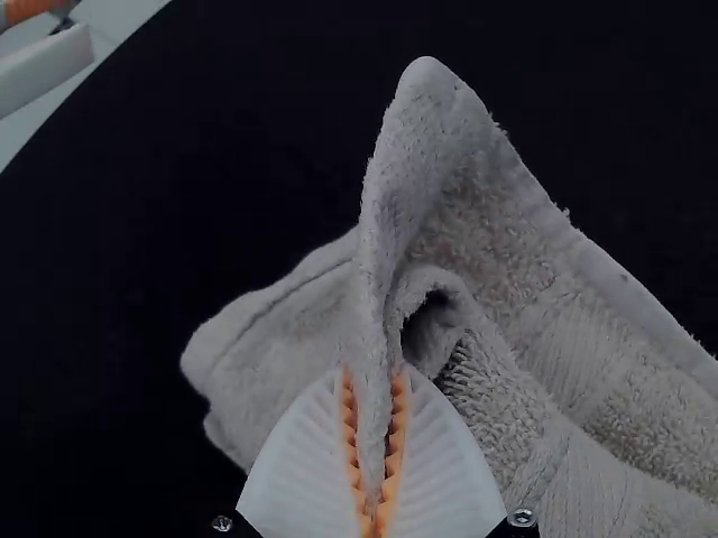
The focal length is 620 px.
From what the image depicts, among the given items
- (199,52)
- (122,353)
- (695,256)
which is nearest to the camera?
(695,256)

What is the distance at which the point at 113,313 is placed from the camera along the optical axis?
0.266 metres

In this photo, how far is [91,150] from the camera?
1.109ft

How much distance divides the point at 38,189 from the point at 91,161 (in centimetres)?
4.7

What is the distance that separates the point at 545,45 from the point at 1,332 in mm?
325

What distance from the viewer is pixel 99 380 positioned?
0.818ft

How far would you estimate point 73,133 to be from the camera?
1.162 feet

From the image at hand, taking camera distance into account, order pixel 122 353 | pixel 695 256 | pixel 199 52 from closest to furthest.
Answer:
pixel 695 256, pixel 122 353, pixel 199 52

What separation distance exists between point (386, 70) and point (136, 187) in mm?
143

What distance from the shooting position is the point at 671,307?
178 mm

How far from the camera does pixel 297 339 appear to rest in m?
0.177

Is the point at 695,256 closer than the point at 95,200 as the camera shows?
Yes

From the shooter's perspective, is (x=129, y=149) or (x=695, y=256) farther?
(x=129, y=149)

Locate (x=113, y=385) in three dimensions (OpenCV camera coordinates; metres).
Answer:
(-0.110, 0.045, 0.245)

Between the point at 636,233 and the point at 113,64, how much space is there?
1.174 feet

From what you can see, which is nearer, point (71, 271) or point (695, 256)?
point (695, 256)

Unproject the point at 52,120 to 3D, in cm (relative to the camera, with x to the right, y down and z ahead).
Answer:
(-22.7, -11.7, 37.5)

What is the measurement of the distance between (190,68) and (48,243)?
0.136 meters

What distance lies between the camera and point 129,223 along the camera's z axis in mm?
293

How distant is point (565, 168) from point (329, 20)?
0.174m

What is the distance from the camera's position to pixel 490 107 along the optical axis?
0.249m

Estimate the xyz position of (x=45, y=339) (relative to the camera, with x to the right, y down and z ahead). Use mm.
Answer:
(-165, 29, 276)

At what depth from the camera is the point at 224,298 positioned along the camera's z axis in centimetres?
24.7
